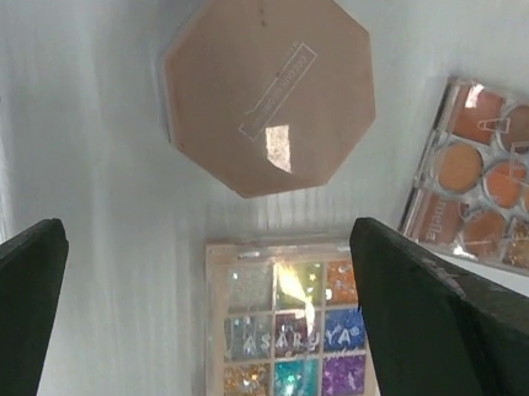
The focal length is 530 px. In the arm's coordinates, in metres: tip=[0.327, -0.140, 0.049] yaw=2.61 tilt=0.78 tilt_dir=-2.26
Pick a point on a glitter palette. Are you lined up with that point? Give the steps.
Glitter palette: at (288, 352)
Going straight down, the gripper lands at: (191, 203)
Error right in the picture ≈ 0.036 m
Error up in the picture ≈ -0.057 m
Picture right, in the arm's axes = (cos(yaw), sin(yaw)) = (cos(2.61), sin(2.61)) = (-0.862, 0.507)
Picture up, in the arm's axes = (-sin(yaw), cos(yaw)) = (-0.507, -0.862)
Move = error right × picture right + error up × picture up = 0.036 × (-0.862, 0.507) + (-0.057) × (-0.507, -0.862) = (-0.002, 0.067) m
New position = tip + move = (0.327, -0.140) + (-0.002, 0.067) = (0.325, -0.073) m
Distance to move = √((-0.002)² + 0.067²) = 0.067 m
Lined up (within 0.02 m)? 0.067 ≥ 0.02, so no
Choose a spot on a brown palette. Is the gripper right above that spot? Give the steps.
Brown palette: at (512, 156)
Going straight down, the gripper lands at: (191, 203)
Error right in the picture ≈ 0.124 m
Error up in the picture ≈ 0.015 m
Picture right, in the arm's axes = (cos(yaw), sin(yaw)) = (cos(2.61), sin(2.61)) = (-0.862, 0.507)
Picture up, in the arm's axes = (-sin(yaw), cos(yaw)) = (-0.507, -0.862)
Move = error right × picture right + error up × picture up = 0.124 × (-0.862, 0.507) + 0.015 × (-0.507, -0.862) = (-0.114, 0.050) m
New position = tip + move = (0.327, -0.140) + (-0.114, 0.050) = (0.213, -0.090) m
Distance to move = √((-0.114)² + 0.050²) = 0.124 m
Lined up (within 0.02 m)? 0.124 ≥ 0.02, so no
